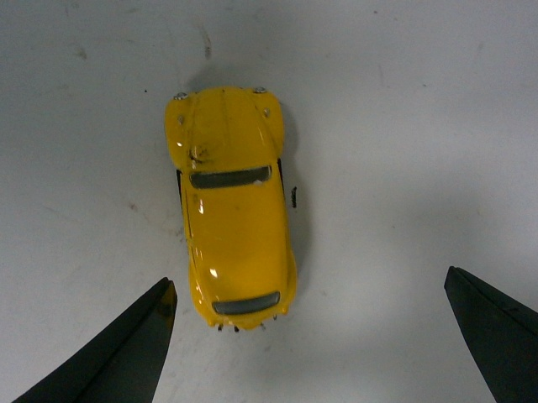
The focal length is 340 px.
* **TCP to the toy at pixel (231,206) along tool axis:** 2.8 cm.
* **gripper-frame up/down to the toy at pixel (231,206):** 0.9 cm up.
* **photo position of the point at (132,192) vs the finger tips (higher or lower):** Higher.
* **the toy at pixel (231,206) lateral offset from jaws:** 2.1 cm to the left.
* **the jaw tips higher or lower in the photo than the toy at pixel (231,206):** Lower.
